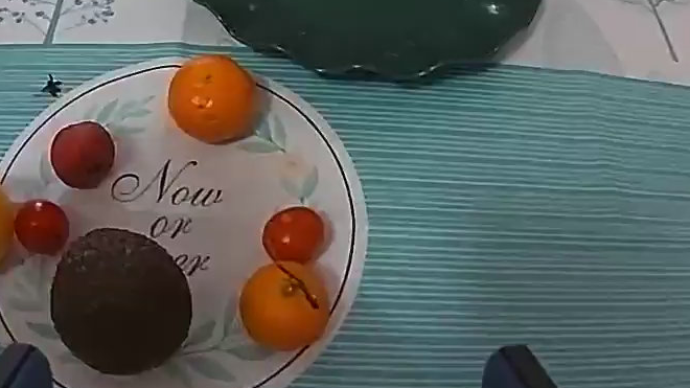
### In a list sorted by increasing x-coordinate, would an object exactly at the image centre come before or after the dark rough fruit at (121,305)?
after

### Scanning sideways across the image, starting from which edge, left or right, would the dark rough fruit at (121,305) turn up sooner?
left

